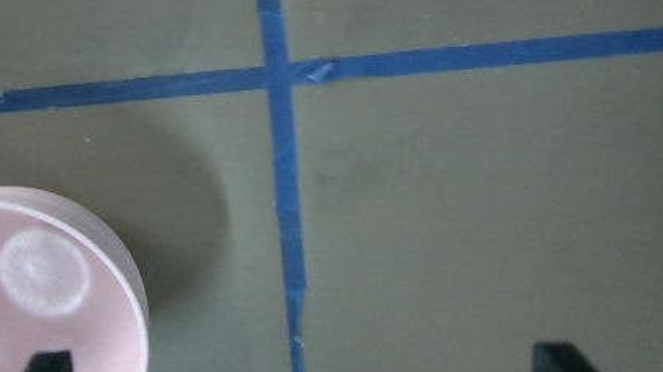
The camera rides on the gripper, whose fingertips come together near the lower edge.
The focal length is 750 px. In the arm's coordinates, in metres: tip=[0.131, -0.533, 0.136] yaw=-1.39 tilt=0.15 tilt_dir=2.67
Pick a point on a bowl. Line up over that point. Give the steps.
Bowl: at (0, 274)
Going straight down, the gripper lands at: (308, 147)
Gap right in the picture ≈ -0.141 m
Gap up in the picture ≈ -0.061 m
Picture right, in the arm's axes = (cos(yaw), sin(yaw)) = (cos(-1.39), sin(-1.39)) = (0.180, -0.984)
Picture up, in the arm's axes = (-sin(yaw), cos(yaw)) = (0.984, 0.180)
Move = gap right × picture right + gap up × picture up = -0.141 × (0.180, -0.984) + (-0.061) × (0.984, 0.180) = (-0.085, 0.128) m
Goal = tip + move = (0.131, -0.533) + (-0.085, 0.128) = (0.046, -0.405) m
Length of the move = √((-0.085)² + 0.128²) = 0.154 m
Lined up to begin with (within 0.02 m)? 0.154 ≥ 0.02, so no
